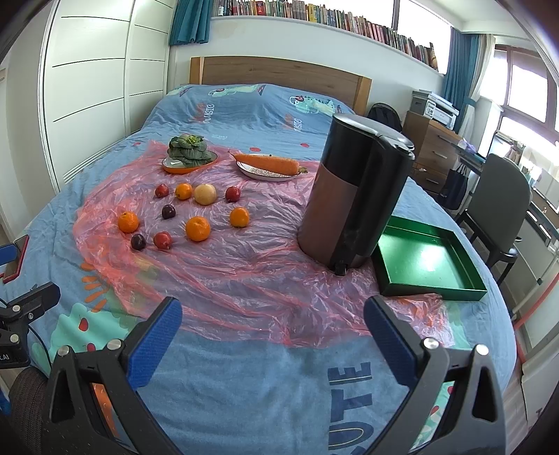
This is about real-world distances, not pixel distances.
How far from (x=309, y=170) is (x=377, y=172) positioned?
1.364 ft

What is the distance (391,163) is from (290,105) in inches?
47.74

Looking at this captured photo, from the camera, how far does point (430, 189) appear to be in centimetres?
157.7

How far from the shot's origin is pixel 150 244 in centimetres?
33.3

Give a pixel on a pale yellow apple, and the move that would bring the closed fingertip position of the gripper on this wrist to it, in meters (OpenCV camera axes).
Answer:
(204, 194), offset (-0.148, -0.121, 0.311)

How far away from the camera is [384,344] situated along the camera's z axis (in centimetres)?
7.9

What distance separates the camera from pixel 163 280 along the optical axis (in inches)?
11.11

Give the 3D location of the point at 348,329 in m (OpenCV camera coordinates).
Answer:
(0.101, 0.128, 0.256)

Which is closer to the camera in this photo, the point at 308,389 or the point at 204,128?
the point at 308,389

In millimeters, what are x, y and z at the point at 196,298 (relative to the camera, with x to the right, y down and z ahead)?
(-104, 86, 270)

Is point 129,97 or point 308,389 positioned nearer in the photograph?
point 308,389

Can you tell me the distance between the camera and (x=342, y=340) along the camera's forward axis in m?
0.247

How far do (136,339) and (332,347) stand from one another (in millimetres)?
241

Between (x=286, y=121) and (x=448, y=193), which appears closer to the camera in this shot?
(x=286, y=121)

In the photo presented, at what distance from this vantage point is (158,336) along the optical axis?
0.078m

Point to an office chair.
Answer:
[503, 200]

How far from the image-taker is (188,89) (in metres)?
1.185

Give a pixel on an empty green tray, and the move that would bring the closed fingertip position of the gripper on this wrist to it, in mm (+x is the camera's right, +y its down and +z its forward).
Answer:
(425, 261), offset (334, 23, 258)

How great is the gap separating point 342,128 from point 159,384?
1.264 feet

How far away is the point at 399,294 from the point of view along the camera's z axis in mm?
303
